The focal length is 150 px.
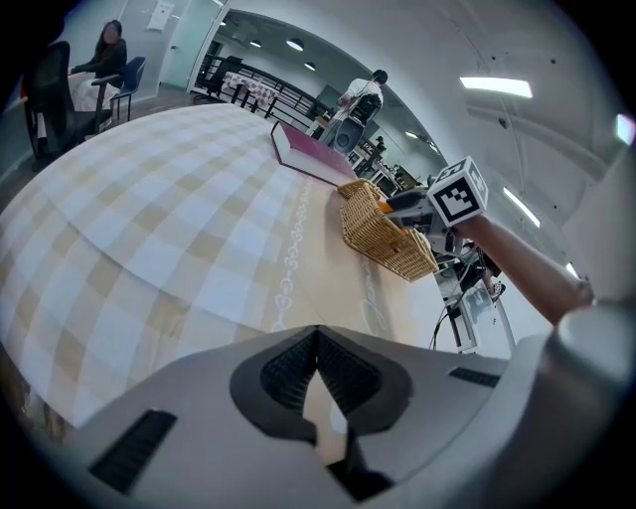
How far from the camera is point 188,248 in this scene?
0.383 feet

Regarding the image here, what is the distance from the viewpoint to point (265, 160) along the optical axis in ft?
0.930

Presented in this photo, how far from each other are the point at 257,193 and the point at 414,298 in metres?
0.456

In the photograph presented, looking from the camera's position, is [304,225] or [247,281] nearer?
[247,281]

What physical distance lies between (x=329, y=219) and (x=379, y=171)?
353.2 centimetres

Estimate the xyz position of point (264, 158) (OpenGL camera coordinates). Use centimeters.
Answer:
(-12.0, 21.1, -28.6)

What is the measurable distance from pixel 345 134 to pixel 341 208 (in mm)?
1837

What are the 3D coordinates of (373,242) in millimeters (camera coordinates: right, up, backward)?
(106, 24, -284)

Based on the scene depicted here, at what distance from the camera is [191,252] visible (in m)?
0.117

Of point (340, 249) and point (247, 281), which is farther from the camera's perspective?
point (340, 249)

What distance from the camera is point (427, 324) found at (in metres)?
0.348

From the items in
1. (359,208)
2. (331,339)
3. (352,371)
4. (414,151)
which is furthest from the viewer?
(414,151)

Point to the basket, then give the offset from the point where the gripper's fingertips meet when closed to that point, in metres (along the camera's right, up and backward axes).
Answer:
(383, 236), offset (0.113, 0.088, -0.159)

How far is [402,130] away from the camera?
11.285 ft

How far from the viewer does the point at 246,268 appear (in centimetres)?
14.6

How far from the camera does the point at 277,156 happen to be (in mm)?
320

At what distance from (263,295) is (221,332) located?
5.3cm

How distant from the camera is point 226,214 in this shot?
0.162 m
